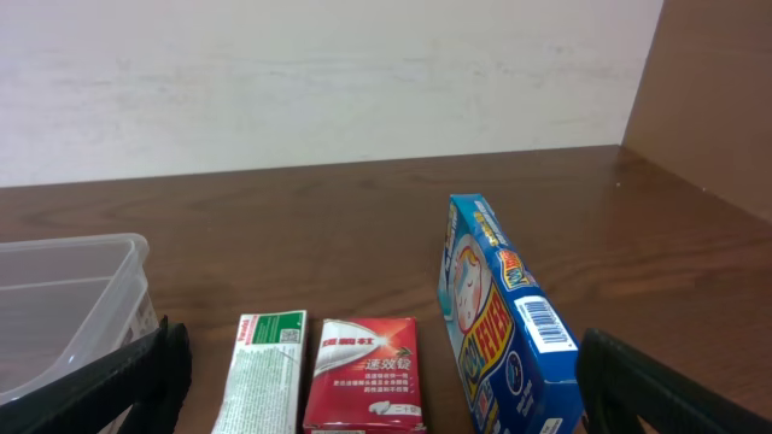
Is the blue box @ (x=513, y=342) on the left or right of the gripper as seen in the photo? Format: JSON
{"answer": "right"}
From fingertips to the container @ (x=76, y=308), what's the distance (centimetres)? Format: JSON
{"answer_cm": 30.4}
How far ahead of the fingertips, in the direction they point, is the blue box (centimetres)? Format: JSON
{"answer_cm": 8.2}
